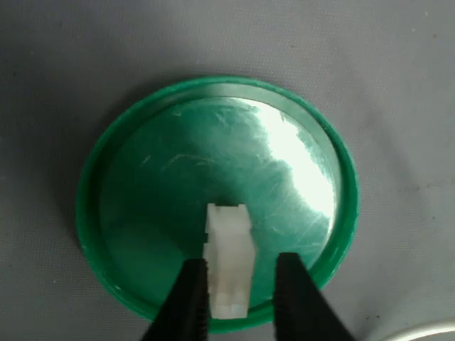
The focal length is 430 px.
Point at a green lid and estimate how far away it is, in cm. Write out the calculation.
Position in the image: (143, 178)
Endpoints: (99, 281), (331, 127)
Size in the image = √((331 − 99)² + (281 − 127)²) = 278 px
Physical size ≈ 8.8 cm
Depth = focal length × physical size / size in the image = 430 × 8.8 / 278 = 13.6 cm
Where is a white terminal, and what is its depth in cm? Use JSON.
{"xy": [227, 260], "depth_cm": 11.2}
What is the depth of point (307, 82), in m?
0.127
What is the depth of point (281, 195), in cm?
13.7
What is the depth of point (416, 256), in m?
0.151
